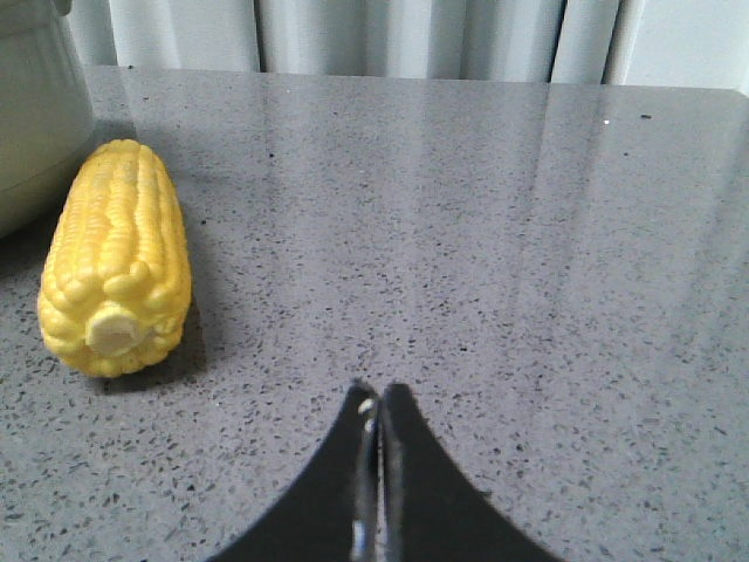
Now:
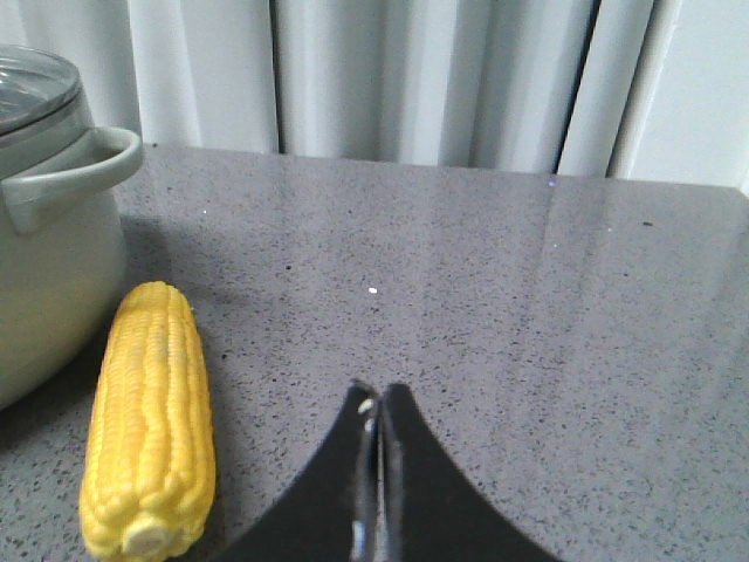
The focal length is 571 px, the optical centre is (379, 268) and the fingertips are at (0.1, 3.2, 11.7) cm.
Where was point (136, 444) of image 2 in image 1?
[98, 235]
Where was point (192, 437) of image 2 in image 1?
[163, 242]
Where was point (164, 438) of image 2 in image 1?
[130, 233]
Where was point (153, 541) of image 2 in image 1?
[121, 334]
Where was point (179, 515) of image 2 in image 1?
[150, 310]
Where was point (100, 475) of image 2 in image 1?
[58, 265]
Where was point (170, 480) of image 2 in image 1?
[137, 268]
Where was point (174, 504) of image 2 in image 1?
[143, 295]
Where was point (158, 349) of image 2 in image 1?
[125, 175]
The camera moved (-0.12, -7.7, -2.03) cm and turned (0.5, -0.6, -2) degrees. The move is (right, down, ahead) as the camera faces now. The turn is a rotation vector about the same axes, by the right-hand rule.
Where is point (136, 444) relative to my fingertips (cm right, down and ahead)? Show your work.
Match in image 1: (98, 235)
Lens distortion: small
With the camera's turn undone = (98, 235) rotated by (-0.5, 0.6, 2) degrees = (107, 231)
Shift in y = 231 - 444 = -213 px
Pixels from centre = 231 - 268 = -37 px
Depth = (focal length · move down - pixels from centre · move ahead) / shift = (571 · (-7.7) - (-37) · (-2.03)) / (-213) = (-4396.7 - 75.11) / (-213) = -4471.81 / (-213) = 21.0 cm
Right of the camera ≈ -8.8 cm
Down from the camera ≈ 6.4 cm
From the fingertips = (right, down, depth) - fingertips = (-8.8, 6.4, 21.0) - (0.1, 3.2, 11.7) = (-8.9, 3.2, 9.3) cm
Between the fingers? no
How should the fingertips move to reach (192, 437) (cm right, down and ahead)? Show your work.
Match in image 1: (163, 242)
Lens distortion: small
With the camera's turn undone = (163, 242) rotated by (-0.5, 0.6, 2) degrees = (171, 240)
Shift in y = 240 - 437 = -197 px
Pixels from centre = 240 - 268 = -28 px
Depth = (focal length · move down - pixels from centre · move ahead) / shift = (571 · (-7.7) - (-28) · (-2.03)) / (-197) = (-4396.7 - 56.84) / (-197) = -4453.54 / (-197) = 22.6 cm
Right of the camera = (x - centre x) · depth / focal length = (192 - 379) · 22.6 / 571 = -7.4 cm
Down from the camera = (y - centre y) · depth / focal length = (437 - 268) · 22.6 / 571 = 6.7 cm
From the fingertips = (right, down, depth) - fingertips = (-7.4, 6.7, 22.6) - (0.1, 3.2, 11.7) = (-7.5, 3.5, 10.9) cm
Between the fingers? no
